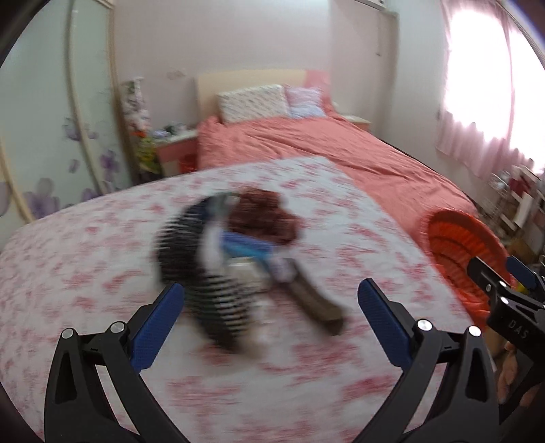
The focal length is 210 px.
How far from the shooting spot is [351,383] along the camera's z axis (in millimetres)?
144

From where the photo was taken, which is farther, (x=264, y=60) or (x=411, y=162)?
(x=264, y=60)

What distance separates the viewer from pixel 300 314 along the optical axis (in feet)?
0.685

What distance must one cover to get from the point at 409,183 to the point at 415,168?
10.81 inches

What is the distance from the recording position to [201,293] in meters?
0.188

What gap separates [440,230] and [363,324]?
0.365 meters

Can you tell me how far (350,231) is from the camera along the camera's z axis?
1.005 ft

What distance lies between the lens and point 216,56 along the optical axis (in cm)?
159.9

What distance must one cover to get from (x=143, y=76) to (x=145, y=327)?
2.432 metres

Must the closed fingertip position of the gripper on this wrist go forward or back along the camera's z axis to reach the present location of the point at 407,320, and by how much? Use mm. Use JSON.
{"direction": "back", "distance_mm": 64}

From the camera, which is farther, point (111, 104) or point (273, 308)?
point (111, 104)

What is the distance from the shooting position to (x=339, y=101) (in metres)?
2.300

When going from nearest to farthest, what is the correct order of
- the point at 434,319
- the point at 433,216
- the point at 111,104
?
the point at 434,319 → the point at 433,216 → the point at 111,104

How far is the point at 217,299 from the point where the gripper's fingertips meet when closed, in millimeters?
74

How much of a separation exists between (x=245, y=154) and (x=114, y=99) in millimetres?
1688

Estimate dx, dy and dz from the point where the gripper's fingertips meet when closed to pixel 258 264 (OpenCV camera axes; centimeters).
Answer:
(-1.2, 0.6, 6.9)

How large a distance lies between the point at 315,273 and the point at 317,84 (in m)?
2.465

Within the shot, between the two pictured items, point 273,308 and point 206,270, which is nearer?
point 206,270

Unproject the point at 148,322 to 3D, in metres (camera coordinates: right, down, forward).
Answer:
(-0.051, 0.041, 0.069)

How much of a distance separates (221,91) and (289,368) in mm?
2245

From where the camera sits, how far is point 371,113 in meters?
2.525

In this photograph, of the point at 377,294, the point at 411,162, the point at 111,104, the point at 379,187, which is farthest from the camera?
the point at 111,104

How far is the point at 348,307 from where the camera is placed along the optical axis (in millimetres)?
211

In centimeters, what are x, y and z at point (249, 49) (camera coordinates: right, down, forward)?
(-22.8, -181.9, 165.2)

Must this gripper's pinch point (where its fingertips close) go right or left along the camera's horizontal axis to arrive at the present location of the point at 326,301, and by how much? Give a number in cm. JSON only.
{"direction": "right", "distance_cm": 5.7}

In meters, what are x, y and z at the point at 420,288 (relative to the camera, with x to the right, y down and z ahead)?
(0.198, 0.086, 0.217)

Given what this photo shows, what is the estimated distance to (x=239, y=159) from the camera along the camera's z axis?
1.165 metres
